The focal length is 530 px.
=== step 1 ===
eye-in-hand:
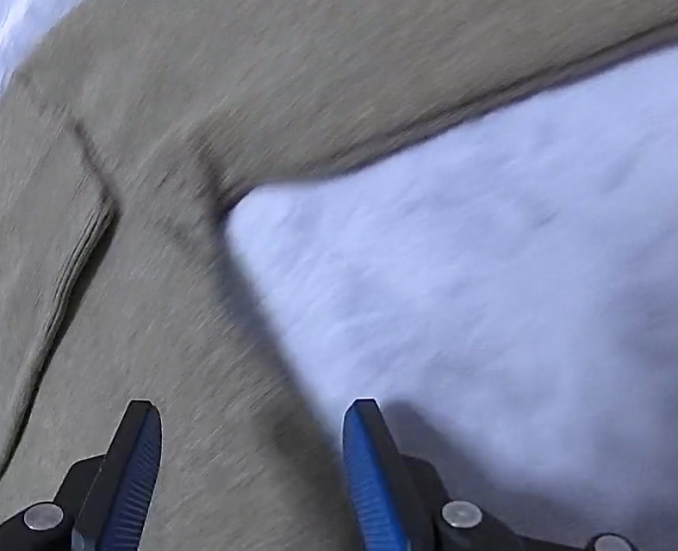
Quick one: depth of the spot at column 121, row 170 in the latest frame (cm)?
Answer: Roughly 21.0 centimetres.
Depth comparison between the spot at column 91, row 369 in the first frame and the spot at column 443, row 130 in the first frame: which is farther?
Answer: The spot at column 91, row 369 in the first frame.
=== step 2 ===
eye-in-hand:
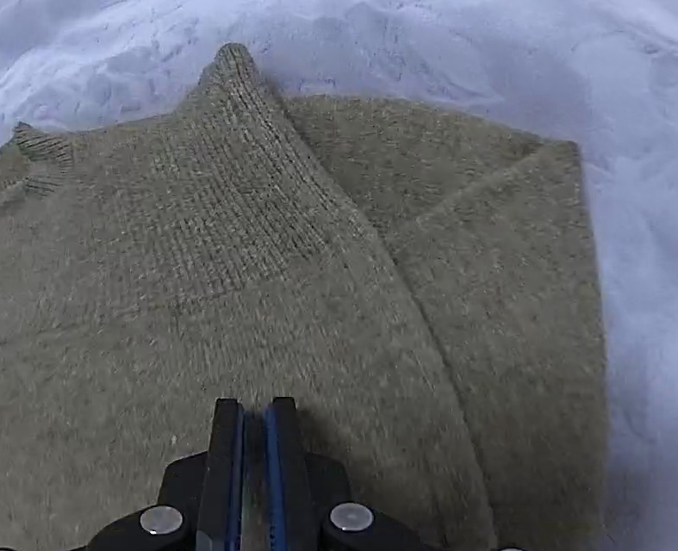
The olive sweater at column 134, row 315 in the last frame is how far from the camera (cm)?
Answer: Roughly 14.7 centimetres.
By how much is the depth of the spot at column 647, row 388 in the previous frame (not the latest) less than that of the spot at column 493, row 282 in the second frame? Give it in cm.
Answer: 4.2 centimetres.
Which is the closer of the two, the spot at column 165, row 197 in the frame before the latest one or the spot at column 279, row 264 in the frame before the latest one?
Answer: The spot at column 279, row 264 in the frame before the latest one.
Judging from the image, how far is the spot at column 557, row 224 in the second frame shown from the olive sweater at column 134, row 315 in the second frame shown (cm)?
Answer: Roughly 12.5 centimetres.
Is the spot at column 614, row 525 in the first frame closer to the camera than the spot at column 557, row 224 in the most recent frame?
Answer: Yes.
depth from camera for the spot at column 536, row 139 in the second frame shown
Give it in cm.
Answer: Roughly 14.9 centimetres.
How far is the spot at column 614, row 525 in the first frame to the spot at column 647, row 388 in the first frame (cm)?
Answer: Roughly 2.9 centimetres.
